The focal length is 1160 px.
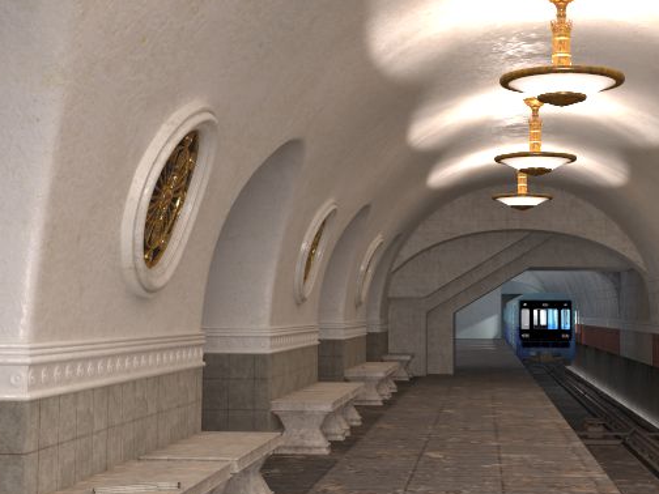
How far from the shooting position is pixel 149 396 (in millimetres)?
7334

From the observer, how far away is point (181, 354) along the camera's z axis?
26.5 ft

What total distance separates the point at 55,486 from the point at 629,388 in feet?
80.2

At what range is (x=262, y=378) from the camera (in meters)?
11.3

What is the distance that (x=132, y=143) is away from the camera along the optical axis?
20.5 feet

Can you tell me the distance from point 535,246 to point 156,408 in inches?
727

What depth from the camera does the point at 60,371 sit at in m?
5.81

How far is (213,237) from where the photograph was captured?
8614mm

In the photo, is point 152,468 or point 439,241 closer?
point 152,468

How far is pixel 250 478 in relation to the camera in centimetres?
830

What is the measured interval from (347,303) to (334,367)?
101 centimetres

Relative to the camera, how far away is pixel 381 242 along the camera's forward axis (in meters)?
19.0

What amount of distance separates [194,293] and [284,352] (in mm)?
3954

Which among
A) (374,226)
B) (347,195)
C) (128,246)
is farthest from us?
(374,226)

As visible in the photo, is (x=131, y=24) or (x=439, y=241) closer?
(x=131, y=24)

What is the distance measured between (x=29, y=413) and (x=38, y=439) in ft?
0.58

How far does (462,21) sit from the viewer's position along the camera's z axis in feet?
32.3

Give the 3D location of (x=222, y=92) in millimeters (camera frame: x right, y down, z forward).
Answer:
(-663, -969, 7277)

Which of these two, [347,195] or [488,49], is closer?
[488,49]

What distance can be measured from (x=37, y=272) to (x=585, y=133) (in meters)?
12.0

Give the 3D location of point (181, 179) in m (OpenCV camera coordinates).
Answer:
(-0.96, -0.44, 7.58)

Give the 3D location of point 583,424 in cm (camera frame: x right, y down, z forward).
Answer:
(532, 371, 2408)

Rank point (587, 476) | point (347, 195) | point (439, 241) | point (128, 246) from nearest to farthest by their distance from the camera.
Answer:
1. point (128, 246)
2. point (587, 476)
3. point (347, 195)
4. point (439, 241)
